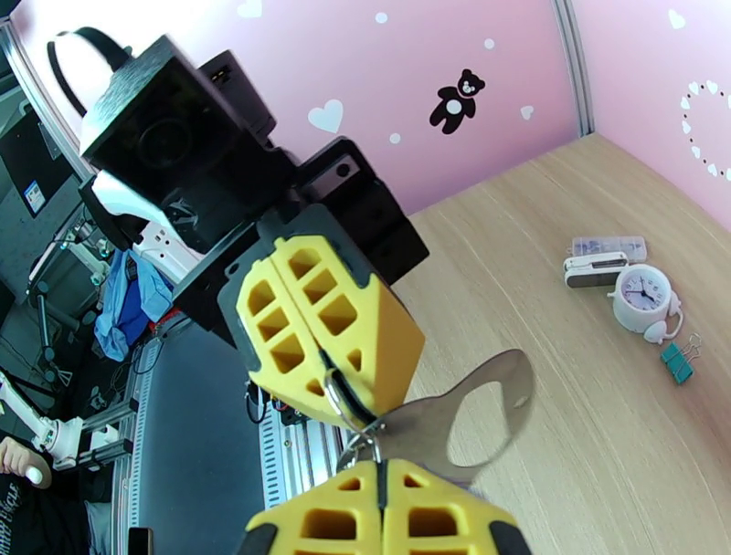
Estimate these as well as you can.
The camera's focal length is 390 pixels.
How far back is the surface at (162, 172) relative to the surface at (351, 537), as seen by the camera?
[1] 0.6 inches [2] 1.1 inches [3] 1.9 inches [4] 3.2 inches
2
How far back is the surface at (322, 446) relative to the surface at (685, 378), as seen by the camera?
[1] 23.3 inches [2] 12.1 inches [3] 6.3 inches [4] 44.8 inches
3
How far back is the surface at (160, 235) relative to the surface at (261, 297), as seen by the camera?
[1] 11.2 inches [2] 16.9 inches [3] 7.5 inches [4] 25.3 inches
1
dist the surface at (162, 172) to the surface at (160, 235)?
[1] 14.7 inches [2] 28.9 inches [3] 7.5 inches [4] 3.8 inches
1
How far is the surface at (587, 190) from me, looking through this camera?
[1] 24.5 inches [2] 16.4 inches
1
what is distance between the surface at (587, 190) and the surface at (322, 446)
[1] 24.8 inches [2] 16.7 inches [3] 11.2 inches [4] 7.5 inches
1
